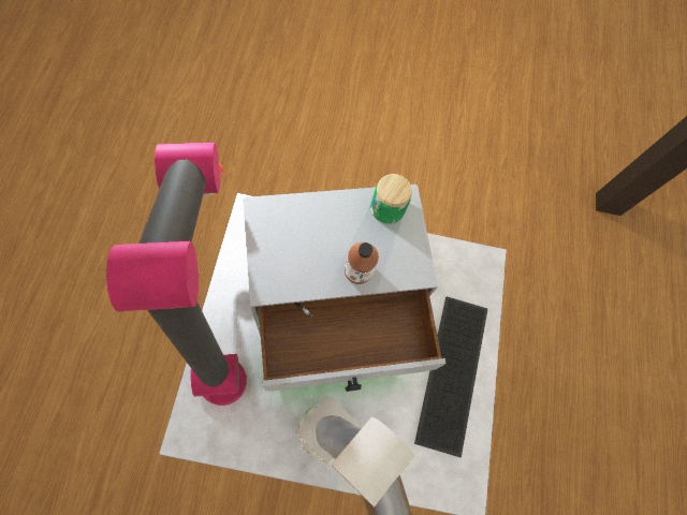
what depth is the bottle at (361, 263) at
In feet, please. Roughly is fine. Answer in a sentence. It's about 4 ft away.
The surface at (426, 417) and the jar at (391, 199): which one is nearer to the camera? Answer in a sentence. The jar at (391, 199) is nearer.
Tell me which of the surface at (165, 179) and the keyboard at (452, 378) sits nearer to the lens. Answer in a sentence. The surface at (165, 179) is nearer.
Does the surface at (222, 403) appear closer to the camera than the surface at (123, 283) in this picture? True or false? False
In terms of distance from the camera, does the surface at (276, 416) exceed the surface at (83, 223)? True or false? False
If I drew a straight line from the bottle at (361, 263) to the keyboard at (452, 378), how long would it be? In feet, please. Roughly is fine. Tell me briefly. ~2 ft
What's the distance to the surface at (158, 162) from the camera position? In feet, please. Roughly is fine. Tell me briefly. Roughly 3 ft.
